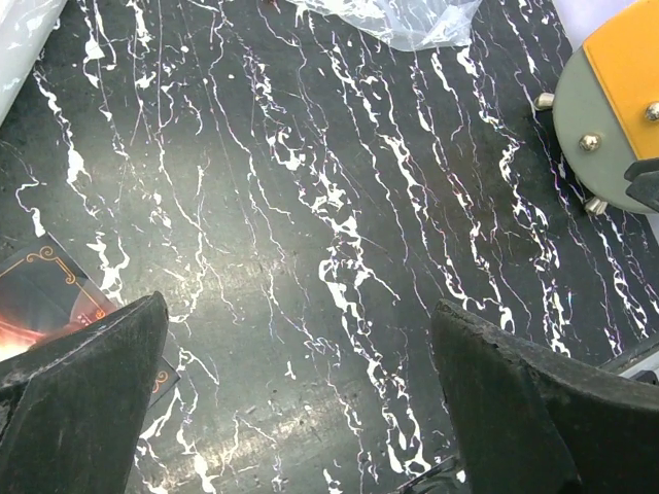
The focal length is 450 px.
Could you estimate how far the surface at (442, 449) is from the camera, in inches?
16.8 inches
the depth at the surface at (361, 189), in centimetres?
46.1 centimetres
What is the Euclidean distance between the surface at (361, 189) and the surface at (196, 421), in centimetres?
26.8 centimetres
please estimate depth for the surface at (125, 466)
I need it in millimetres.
113 millimetres
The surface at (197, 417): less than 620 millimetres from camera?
yes
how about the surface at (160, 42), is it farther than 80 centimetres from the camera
no
